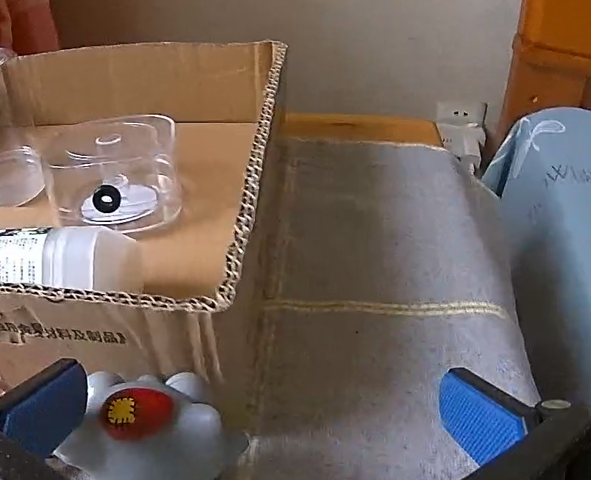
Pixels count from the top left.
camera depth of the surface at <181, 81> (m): 0.371
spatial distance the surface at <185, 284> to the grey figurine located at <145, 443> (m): 0.121
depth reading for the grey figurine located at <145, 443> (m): 0.142
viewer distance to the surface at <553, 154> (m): 0.579
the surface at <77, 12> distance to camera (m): 0.868
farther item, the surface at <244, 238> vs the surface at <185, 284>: surface at <185, 284>
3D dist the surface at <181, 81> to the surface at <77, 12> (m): 0.655
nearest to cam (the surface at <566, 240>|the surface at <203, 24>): surface at <566, 240>
